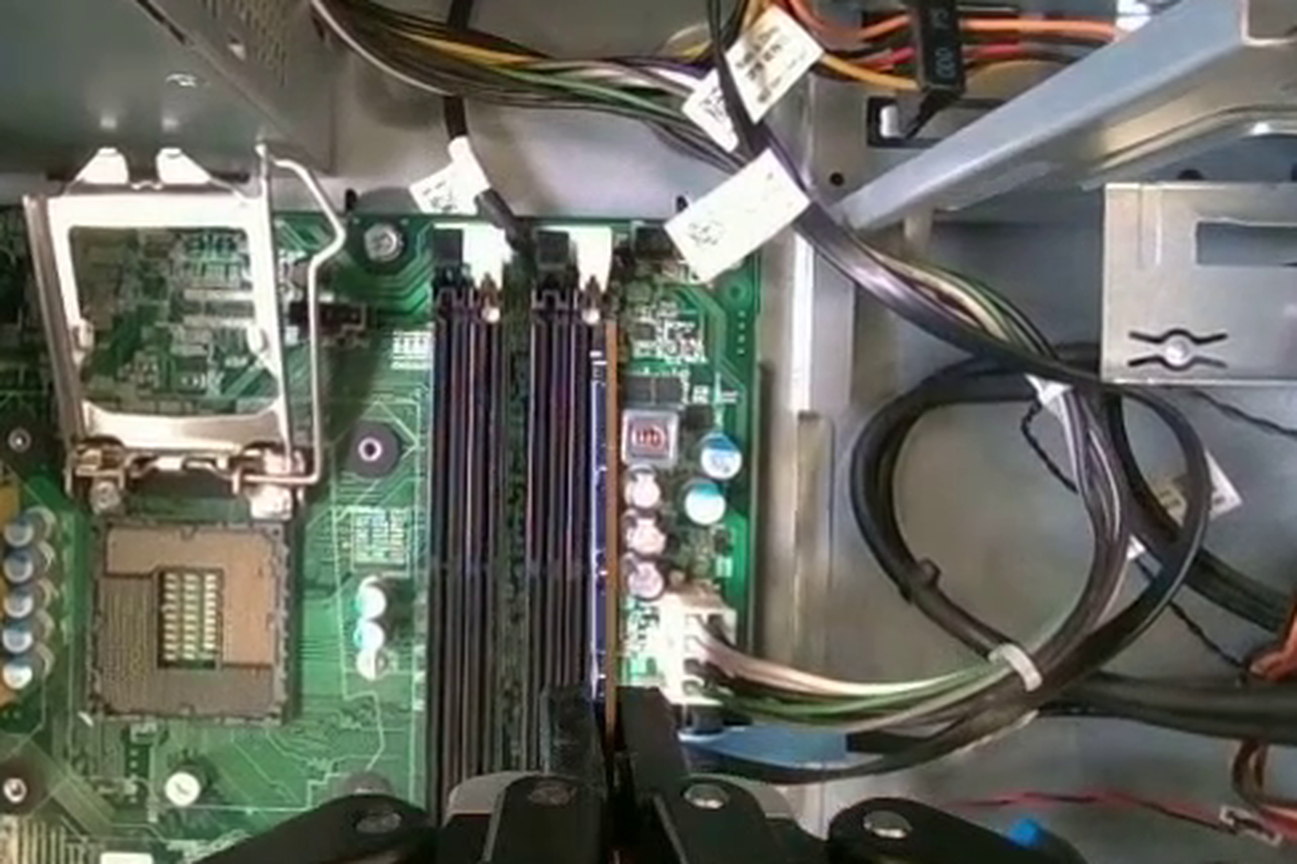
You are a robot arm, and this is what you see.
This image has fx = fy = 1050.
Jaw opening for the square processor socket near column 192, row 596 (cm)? Roughly 4.0 centimetres.
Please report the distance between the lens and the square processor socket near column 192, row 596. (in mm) About 222 millimetres from the camera.
